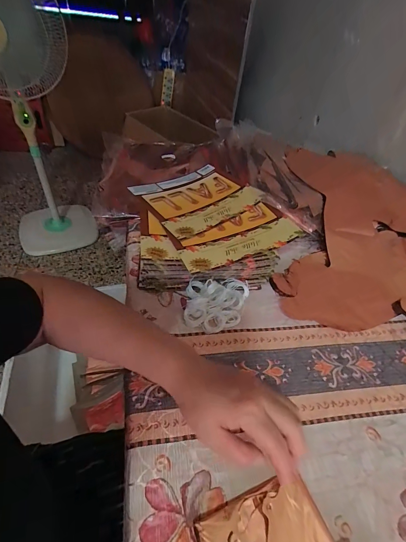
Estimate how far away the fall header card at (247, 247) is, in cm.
42.0
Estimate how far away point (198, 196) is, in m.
0.490
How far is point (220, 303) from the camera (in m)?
0.390
